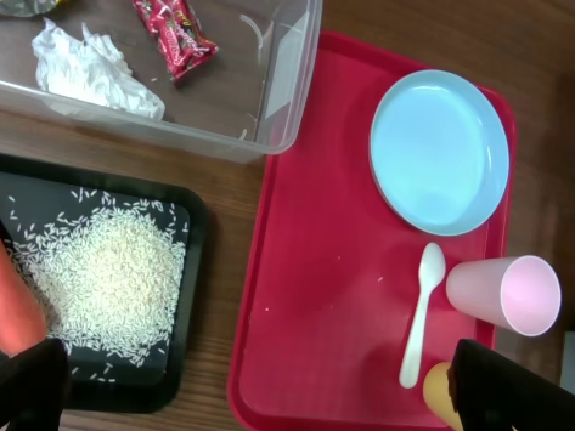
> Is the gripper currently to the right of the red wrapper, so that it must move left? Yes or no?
Yes.
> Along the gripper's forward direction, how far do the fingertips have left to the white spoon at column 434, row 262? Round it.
~30 centimetres.
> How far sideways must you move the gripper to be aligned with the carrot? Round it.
19 centimetres left.
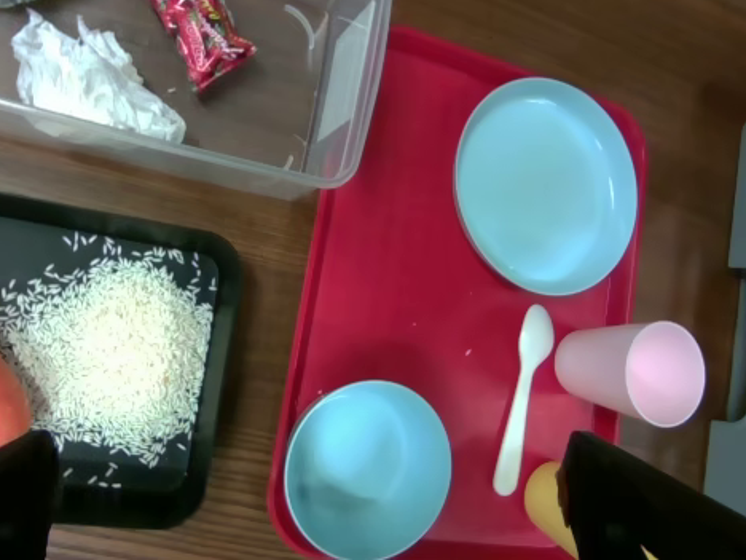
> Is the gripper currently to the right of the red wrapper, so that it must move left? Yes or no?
Yes.
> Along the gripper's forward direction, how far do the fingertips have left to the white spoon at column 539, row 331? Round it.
~30 centimetres.
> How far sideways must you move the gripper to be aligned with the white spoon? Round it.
19 centimetres right.
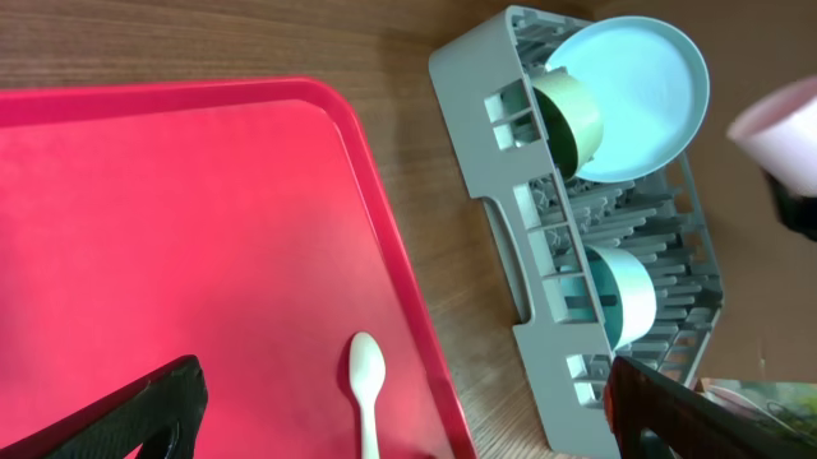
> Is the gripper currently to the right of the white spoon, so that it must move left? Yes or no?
Yes.
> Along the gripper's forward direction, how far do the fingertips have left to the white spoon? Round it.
~17 centimetres.
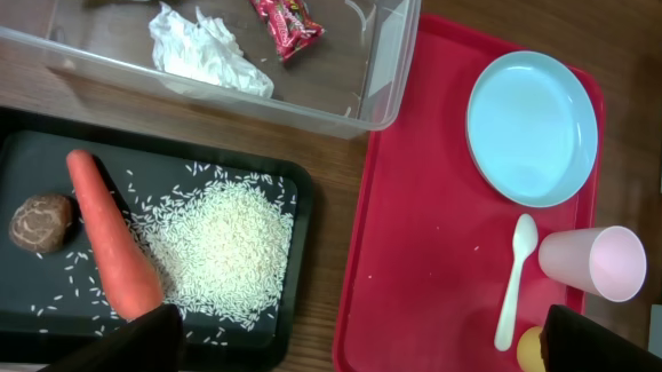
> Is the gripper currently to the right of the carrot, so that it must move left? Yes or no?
Yes.
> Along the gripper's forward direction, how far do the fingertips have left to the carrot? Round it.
~16 centimetres.
